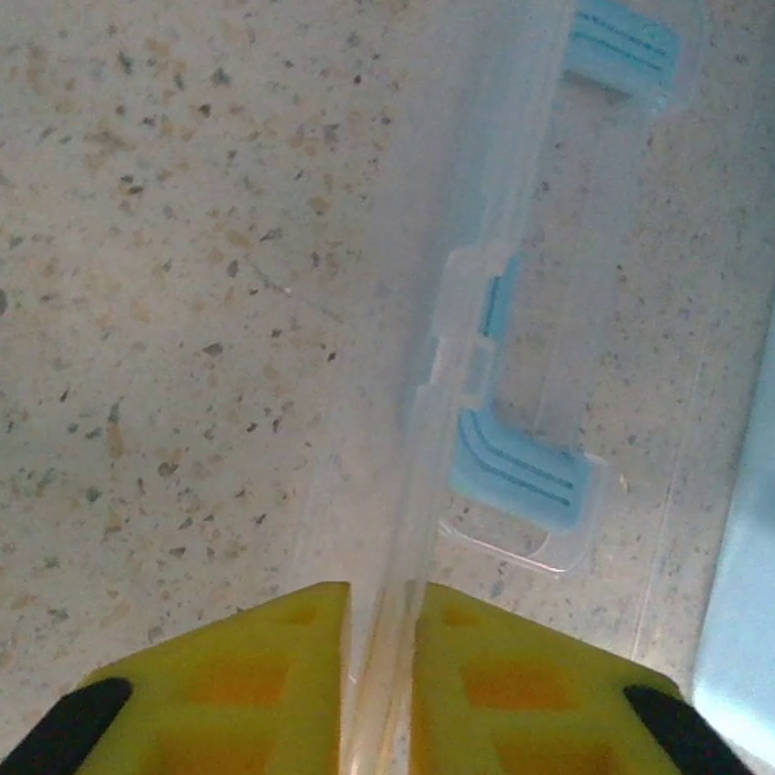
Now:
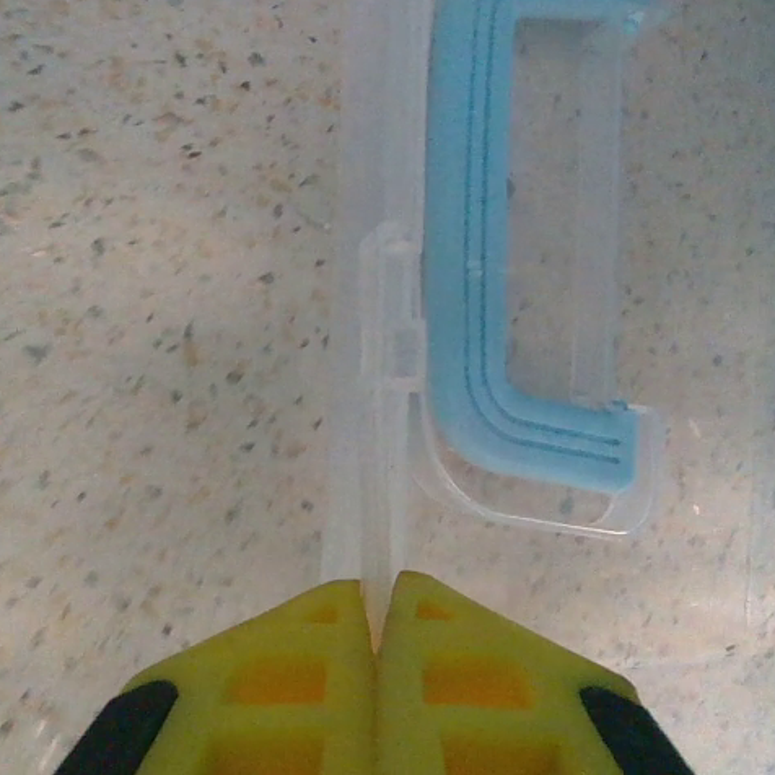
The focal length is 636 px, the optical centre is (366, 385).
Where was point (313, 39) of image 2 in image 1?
[288, 64]
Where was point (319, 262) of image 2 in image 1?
[276, 333]
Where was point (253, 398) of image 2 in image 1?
[188, 492]
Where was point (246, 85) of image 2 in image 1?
[206, 109]
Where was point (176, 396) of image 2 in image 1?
[92, 492]
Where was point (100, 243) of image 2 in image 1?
[1, 296]
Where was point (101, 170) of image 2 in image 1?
[8, 197]
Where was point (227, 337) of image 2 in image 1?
[161, 420]
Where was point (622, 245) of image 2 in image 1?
[568, 324]
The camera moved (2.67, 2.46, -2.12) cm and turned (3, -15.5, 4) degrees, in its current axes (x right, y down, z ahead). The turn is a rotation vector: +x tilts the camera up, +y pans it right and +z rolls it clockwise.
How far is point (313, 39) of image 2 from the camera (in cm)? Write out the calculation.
Same point in image 1: (288, 64)
Lens distortion: small
Without the rotation = (288, 64) rotated by (-3, 15.5, -4) degrees = (440, 105)
Parallax in x = 440 − 313 = 127 px
Pixels from centre = 440 − 366 = 74 px
Depth = (focal length × move right − pixels from centre × move ahead) / parallax = (636 × 2.67 − 74 × (-2.12)) / 127 = (1698.12 − (-156.88)) / 127 = 1855 / 127 = 14.6 cm
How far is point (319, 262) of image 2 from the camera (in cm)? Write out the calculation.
Same point in image 1: (276, 333)
Lens distortion: small
Without the rotation = (276, 333) rotated by (-3, 15.5, -4) degrees = (447, 367)
Parallax in x = 447 − 319 = 128 px
Pixels from centre = 447 − 366 = 81 px
Depth = (focal length × move right − pixels from centre × move ahead) / parallax = (636 × 2.67 − 81 × (-2.12)) / 128 = (1698.12 − (-171.72)) / 128 = 1869.84 / 128 = 14.6 cm
